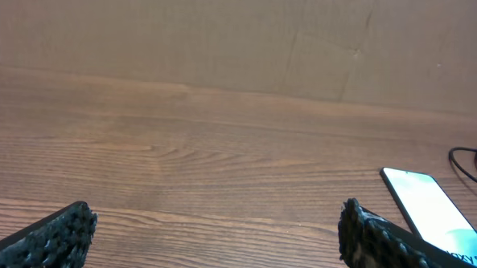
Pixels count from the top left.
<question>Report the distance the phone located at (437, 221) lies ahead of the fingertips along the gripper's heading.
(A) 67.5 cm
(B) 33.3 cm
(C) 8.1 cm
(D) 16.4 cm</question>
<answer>D</answer>
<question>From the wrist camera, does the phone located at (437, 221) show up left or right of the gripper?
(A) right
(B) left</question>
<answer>A</answer>
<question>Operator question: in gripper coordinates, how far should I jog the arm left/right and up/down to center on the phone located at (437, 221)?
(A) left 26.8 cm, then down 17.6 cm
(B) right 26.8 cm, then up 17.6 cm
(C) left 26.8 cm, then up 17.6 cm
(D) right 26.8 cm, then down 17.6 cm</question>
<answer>D</answer>
